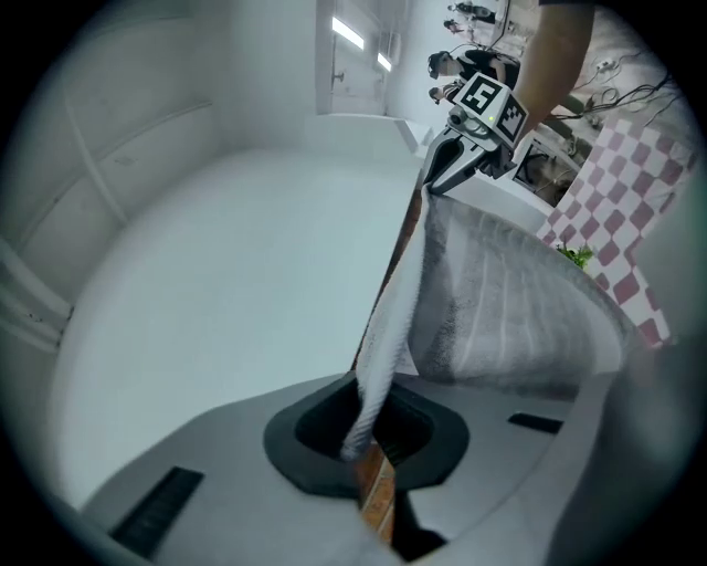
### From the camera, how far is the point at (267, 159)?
In this image, the depth of the point at (267, 159) is roughly 30.2 inches.

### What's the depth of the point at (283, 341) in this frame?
In this image, the depth of the point at (283, 341) is roughly 10.3 inches.

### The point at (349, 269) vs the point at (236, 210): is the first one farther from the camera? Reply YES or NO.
NO.

